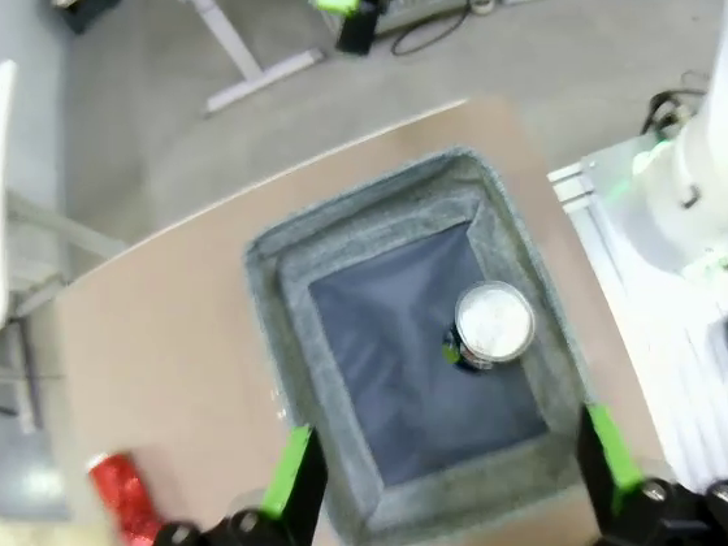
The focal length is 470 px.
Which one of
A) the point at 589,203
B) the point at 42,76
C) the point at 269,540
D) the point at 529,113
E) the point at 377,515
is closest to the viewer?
the point at 269,540

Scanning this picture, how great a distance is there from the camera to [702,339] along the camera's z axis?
480 millimetres

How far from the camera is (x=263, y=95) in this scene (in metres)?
1.559

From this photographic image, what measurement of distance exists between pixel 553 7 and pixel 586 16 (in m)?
0.127

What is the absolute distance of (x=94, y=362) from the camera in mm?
477

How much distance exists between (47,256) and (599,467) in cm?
191.3

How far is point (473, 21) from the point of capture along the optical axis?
4.775 ft

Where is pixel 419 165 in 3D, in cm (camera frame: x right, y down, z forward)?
(4.2, -8.3, 35.4)

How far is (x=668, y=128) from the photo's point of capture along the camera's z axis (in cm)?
52.1

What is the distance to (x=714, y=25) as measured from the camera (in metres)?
1.301

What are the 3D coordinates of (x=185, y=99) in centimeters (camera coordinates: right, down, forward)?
(-69.0, -67.3, 164.5)

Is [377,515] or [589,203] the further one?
[589,203]

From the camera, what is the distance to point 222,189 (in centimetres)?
150.0

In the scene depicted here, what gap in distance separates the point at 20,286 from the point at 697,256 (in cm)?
212.4

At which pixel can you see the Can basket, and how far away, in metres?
(282, 320), 0.406 metres

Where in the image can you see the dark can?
(494,323)

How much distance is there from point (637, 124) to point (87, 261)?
1985 mm

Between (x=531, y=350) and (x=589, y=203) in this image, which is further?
(x=589, y=203)

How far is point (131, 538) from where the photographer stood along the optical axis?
1.226 feet
